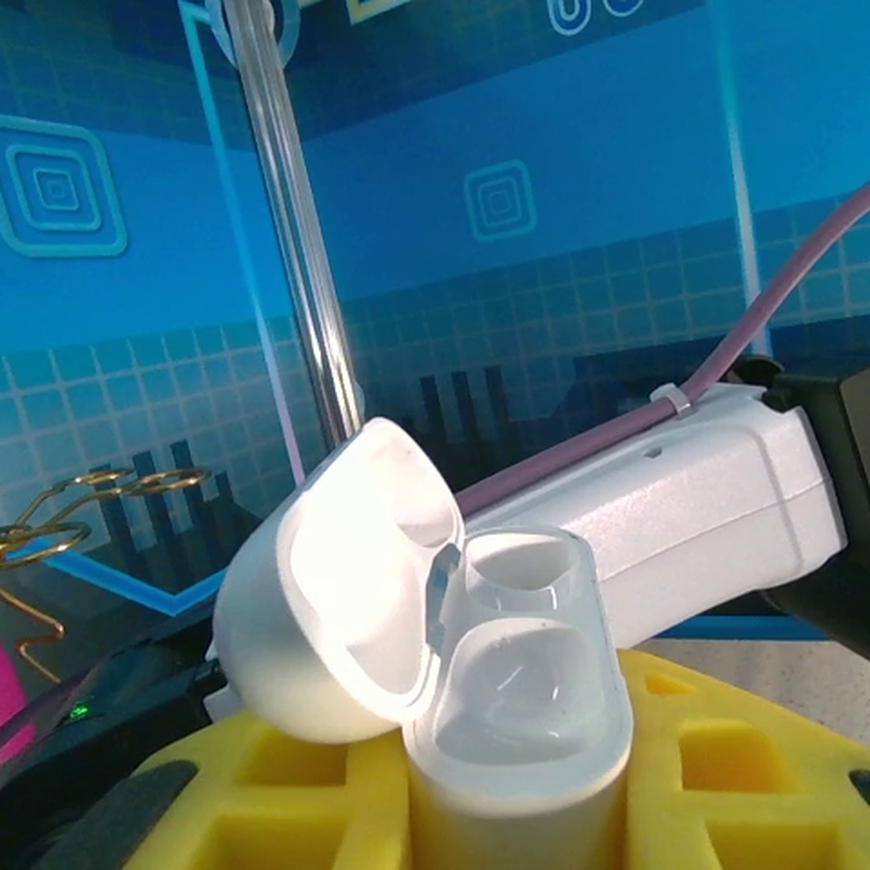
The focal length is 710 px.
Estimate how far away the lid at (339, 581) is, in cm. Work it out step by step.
True size: about 2.4 cm
Edge pixels: (273, 515), (436, 678)
Size in the image = sqrt((436 - 273)^2 + (678 - 515)^2) = 231 px
Distance = focal length * true size / size in the image = 710 * 2.4 / 231 = 7.4 cm
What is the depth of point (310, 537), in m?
0.072
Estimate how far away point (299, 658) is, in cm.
6.3
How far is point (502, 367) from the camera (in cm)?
80.3
